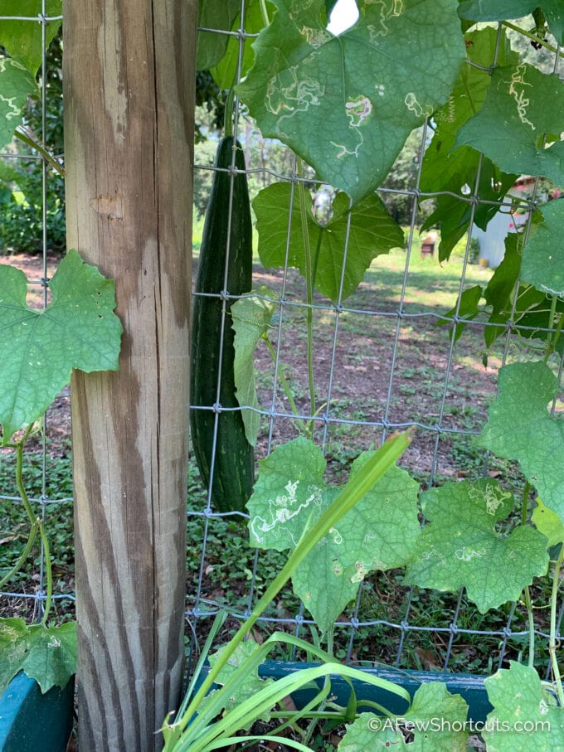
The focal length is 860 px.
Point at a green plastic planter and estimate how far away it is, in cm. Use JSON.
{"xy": [380, 696], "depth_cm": 79.4}
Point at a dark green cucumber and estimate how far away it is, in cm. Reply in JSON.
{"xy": [210, 335], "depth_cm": 81.3}
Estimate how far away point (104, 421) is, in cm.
66.3
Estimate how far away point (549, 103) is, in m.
0.660
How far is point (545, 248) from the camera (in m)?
0.630
